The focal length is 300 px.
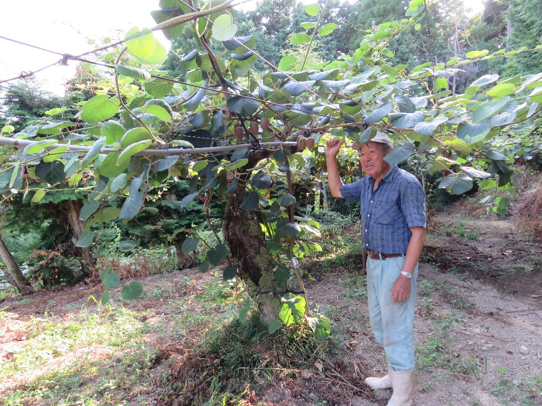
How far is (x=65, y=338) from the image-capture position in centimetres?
277

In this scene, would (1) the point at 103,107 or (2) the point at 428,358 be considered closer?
(1) the point at 103,107

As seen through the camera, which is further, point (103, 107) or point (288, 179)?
point (288, 179)

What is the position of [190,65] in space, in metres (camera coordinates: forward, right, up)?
(1.15, -0.31, 0.53)

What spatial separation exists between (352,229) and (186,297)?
3.60m

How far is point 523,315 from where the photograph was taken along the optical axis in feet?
9.11

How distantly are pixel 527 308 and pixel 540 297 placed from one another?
0.38 metres

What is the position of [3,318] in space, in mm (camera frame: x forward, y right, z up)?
(3258, -2920, -1262)

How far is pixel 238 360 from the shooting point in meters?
1.91

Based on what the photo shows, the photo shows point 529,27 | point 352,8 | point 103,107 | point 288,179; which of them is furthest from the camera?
point 352,8

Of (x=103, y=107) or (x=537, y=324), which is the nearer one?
(x=103, y=107)

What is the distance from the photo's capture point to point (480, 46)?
13898 mm

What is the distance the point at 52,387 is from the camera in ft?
6.82

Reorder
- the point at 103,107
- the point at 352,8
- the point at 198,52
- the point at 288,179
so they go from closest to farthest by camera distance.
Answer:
the point at 103,107 → the point at 198,52 → the point at 288,179 → the point at 352,8

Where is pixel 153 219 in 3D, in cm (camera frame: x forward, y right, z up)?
(575, -227, -31)

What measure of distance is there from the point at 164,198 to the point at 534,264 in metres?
6.00

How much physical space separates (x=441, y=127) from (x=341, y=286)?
2.74 m

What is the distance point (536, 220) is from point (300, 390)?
6714mm

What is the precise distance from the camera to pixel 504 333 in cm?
249

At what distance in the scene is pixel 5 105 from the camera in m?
5.17

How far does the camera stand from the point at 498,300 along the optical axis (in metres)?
3.13

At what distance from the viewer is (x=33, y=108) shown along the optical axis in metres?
5.36

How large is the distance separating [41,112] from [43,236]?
213 centimetres
